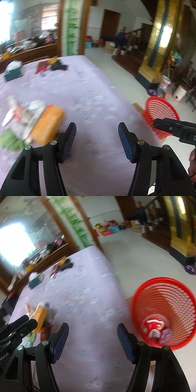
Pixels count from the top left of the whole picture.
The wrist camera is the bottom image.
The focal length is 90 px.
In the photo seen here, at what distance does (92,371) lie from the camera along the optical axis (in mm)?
167

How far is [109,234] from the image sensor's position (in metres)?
3.292

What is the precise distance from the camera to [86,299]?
0.331 m

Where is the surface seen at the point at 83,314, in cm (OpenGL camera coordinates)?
(-4.7, -6.5, -29.5)

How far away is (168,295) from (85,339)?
0.984 feet

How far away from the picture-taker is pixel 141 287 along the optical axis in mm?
245

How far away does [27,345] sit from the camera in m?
0.290

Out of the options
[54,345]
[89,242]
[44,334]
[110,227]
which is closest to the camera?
[54,345]

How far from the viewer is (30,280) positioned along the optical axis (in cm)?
64.8

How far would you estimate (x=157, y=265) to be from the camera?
1.335 meters

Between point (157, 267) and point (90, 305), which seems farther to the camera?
point (157, 267)

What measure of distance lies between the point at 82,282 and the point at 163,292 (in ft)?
1.081

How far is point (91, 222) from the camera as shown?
3.211m

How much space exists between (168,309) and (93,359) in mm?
315

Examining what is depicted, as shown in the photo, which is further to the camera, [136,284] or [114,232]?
[114,232]

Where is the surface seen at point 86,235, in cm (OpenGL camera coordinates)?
(-12.5, 69.3, -92.0)

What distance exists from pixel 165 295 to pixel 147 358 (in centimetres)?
28.5
